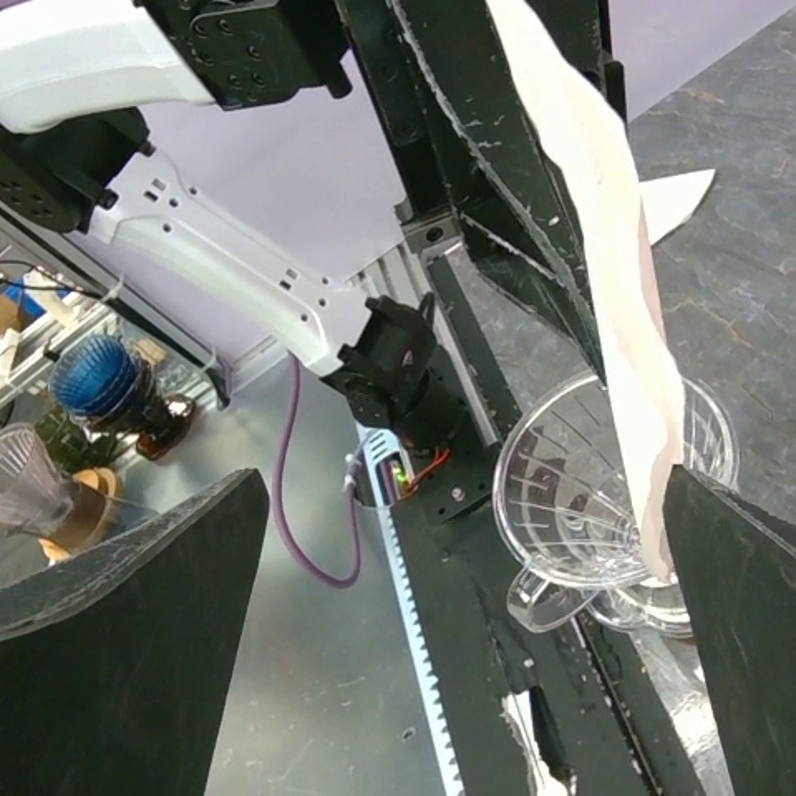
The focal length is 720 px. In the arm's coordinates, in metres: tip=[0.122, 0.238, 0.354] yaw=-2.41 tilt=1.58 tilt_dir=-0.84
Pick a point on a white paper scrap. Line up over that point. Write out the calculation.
White paper scrap: pixel (581, 131)
Where the gripper would land: (782, 785)
Gap right in the picture ≈ 0.047 m (measured parallel to the ground, though from here the point appears left of the landing spot)
Gap up in the picture ≈ 0.039 m
Picture right, in the arm's axes = (cos(yaw), sin(yaw)) = (cos(-2.41), sin(-2.41)) = (-0.744, -0.668)
Picture up, in the arm's axes = (-sin(yaw), cos(yaw)) = (0.668, -0.744)
Move = gap right × picture right + gap up × picture up = 0.047 × (-0.744, -0.668) + 0.039 × (0.668, -0.744) = (-0.009, -0.060) m
Target = tip + move = (0.122, 0.238) + (-0.009, -0.060) = (0.113, 0.178) m
Length of the move = √((-0.009)² + (-0.060)²) = 0.061 m
Lined up before the move (within 0.02 m)? 0.061 ≥ 0.02, so no
